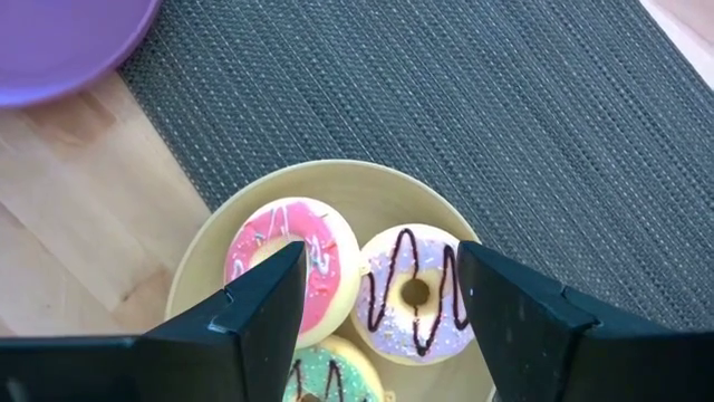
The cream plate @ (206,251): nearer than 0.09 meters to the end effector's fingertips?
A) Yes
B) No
B
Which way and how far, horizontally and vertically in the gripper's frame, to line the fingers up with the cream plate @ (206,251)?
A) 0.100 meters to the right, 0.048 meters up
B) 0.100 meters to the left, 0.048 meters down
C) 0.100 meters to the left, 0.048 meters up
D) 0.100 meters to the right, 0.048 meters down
B
